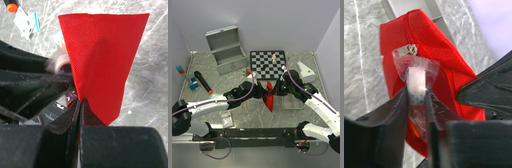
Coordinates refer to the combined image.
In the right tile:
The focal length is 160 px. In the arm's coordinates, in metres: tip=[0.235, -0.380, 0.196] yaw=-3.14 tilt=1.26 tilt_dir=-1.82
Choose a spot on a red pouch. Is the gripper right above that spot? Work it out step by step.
Red pouch: at (446, 63)
Where the gripper would land: (360, 102)
Gap right in the image ≈ 0.005 m
Gap up in the image ≈ 0.017 m
Image right, in the arm's axes = (cos(yaw), sin(yaw)) = (cos(-3.14), sin(-3.14)) = (-1.000, -0.002)
Image up, in the arm's axes = (-sin(yaw), cos(yaw)) = (0.002, -1.000)
Move = gap right × image right + gap up × image up = 0.005 × (-1.000, -0.002) + 0.017 × (0.002, -1.000) = (-0.005, -0.017) m
Target = tip + move = (0.235, -0.380) + (-0.005, -0.017) = (0.230, -0.397) m
Length of the move = √((-0.005)² + (-0.017)²) = 0.018 m
Lined up (within 0.02 m)? 0.018 < 0.02, so yes
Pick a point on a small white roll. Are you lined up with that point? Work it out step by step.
Small white roll: at (416, 80)
Where the gripper would land: (360, 102)
Gap right in the image ≈ -0.012 m (as if seen from straight overhead; perspective puts the point's pixel right of the landing spot)
Gap up in the image ≈ 0.004 m
Image right, in the arm's axes = (cos(yaw), sin(yaw)) = (cos(-3.14), sin(-3.14)) = (-1.000, -0.002)
Image up, in the arm's axes = (-sin(yaw), cos(yaw)) = (0.002, -1.000)
Move = gap right × image right + gap up × image up = -0.012 × (-1.000, -0.002) + 0.004 × (0.002, -1.000) = (0.012, -0.004) m
Target = tip + move = (0.235, -0.380) + (0.012, -0.004) = (0.247, -0.384) m
Length of the move = √(0.012² + (-0.004)²) = 0.013 m
Lined up (within 0.02 m)? 0.013 < 0.02, so yes
